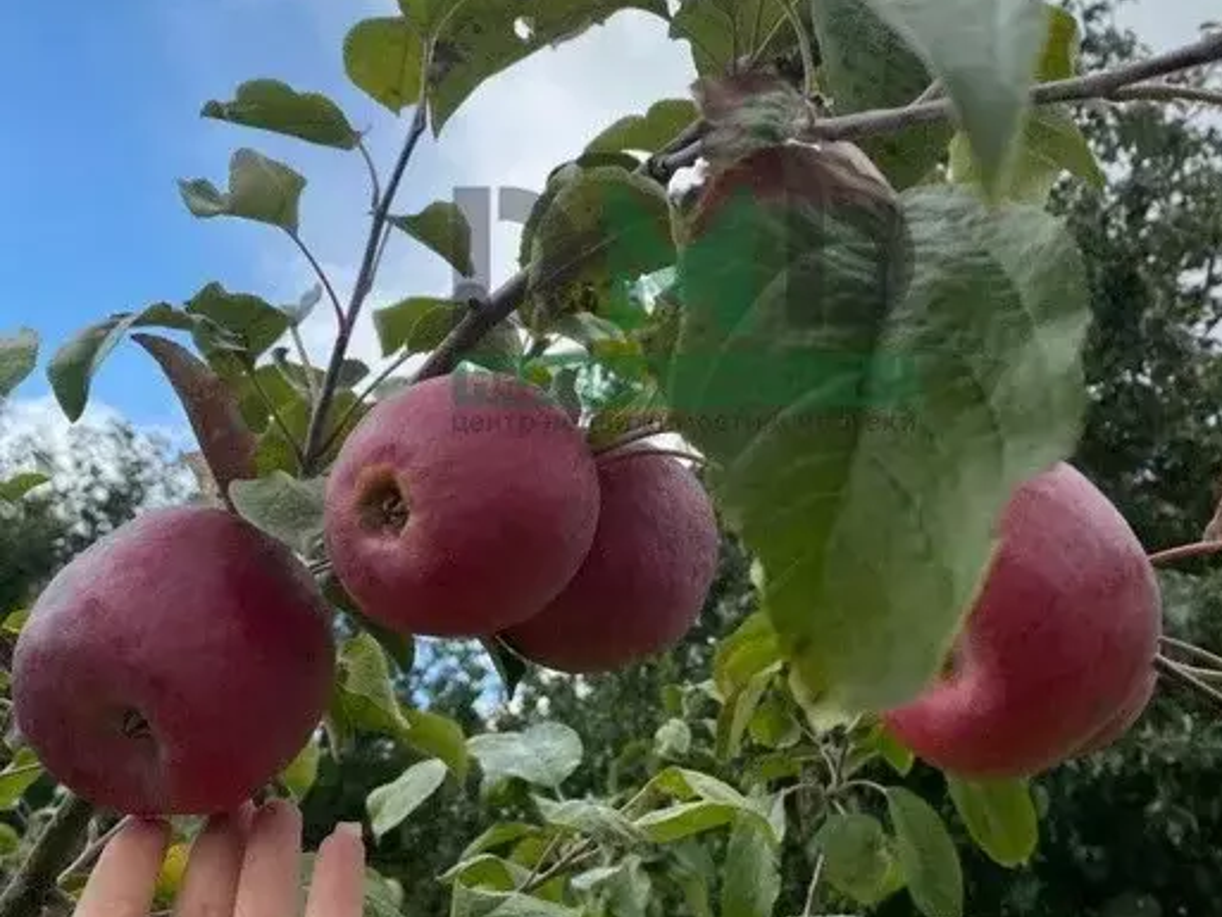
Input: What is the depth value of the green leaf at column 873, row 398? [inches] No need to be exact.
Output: 19 inches
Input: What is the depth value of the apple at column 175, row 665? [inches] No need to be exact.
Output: 24 inches
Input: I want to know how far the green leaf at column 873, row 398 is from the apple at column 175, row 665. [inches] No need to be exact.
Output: 8 inches
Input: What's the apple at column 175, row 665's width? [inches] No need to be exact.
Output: 3 inches
